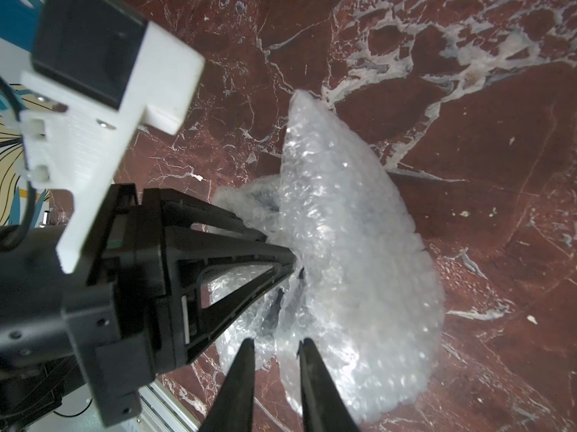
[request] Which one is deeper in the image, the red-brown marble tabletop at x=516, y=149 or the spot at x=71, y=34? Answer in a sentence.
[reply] Out of the spot at x=71, y=34 and the red-brown marble tabletop at x=516, y=149, the one further from the camera is the red-brown marble tabletop at x=516, y=149.
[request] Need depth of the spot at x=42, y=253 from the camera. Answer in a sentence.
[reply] In camera coordinates, the spot at x=42, y=253 has a depth of 9.5 cm.
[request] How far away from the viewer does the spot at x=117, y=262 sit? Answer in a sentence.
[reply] The estimated depth of the spot at x=117, y=262 from the camera is 8.9 cm.
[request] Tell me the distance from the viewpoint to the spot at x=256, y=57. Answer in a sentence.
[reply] The camera sees the spot at x=256, y=57 at a depth of 24.4 cm.
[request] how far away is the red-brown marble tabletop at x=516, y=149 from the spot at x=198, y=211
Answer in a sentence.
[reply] The 3D distance between the spot at x=198, y=211 and the red-brown marble tabletop at x=516, y=149 comes to 20.8 cm.
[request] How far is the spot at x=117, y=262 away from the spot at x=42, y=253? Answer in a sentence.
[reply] The direct distance between the spot at x=117, y=262 and the spot at x=42, y=253 works out to 3.8 cm.
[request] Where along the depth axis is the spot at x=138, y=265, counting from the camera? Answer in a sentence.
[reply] The distance from the camera to the spot at x=138, y=265 is 9.0 cm.
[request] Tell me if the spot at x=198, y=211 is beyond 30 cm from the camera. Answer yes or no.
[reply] no
